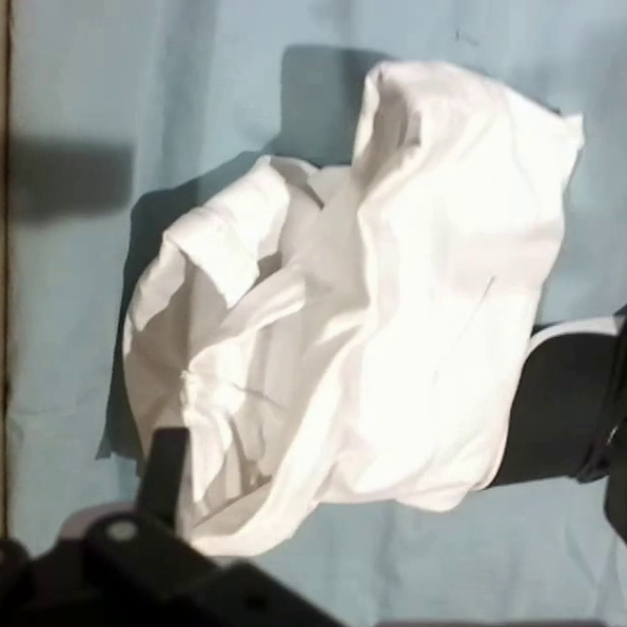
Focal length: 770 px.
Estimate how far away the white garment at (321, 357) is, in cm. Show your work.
Physical size: about 23.4 cm
Edge pixels: (269, 548), (403, 63)
Size in pixels = sqrt((403 - 269)^2 + (548 - 63)^2) = 503 px
Depth = focal length * physical size / size in pixels = 770 * 23.4 / 503 = 35.8 cm
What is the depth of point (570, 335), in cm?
49.4
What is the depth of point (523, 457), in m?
0.525
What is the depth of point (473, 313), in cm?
40.6
